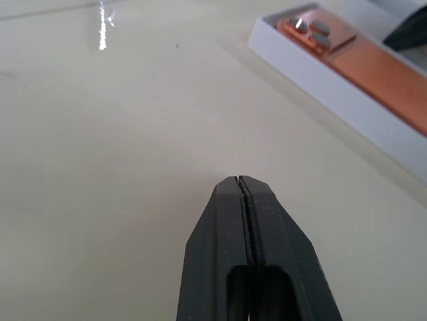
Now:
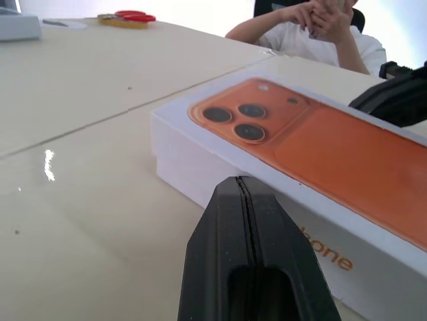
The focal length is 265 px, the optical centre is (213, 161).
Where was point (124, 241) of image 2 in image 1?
[236, 75]
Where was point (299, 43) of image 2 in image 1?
out of view
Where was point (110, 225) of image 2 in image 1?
[225, 63]
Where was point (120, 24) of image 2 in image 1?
out of view
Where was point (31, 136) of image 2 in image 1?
out of view
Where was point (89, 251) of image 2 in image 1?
[214, 74]
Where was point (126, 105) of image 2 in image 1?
out of view
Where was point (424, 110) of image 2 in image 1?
out of view
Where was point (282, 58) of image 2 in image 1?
out of view
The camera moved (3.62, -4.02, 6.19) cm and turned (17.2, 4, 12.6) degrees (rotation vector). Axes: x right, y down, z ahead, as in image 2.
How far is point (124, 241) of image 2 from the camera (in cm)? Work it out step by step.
Match in image 1: (236, 75)
Lens distortion: small
Without the rotation = (236, 75) rotated by (-17.2, -4, -12.6) degrees = (207, 156)
Parallax in y = 156 - 241 = -85 px
Pixels from centre = 156 - 161 = -5 px
Depth = (focal length · move down - pixels from centre · move ahead) / parallax = (265 · (-4.02) - (-5) · 6.19) / (-85) = (-1065.3 - (-30.95)) / (-85) = -1034.35 / (-85) = 12.2 cm
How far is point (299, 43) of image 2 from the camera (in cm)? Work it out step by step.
Match in image 1: out of view, so can't triangulate
Depth ≈ 92.7 cm
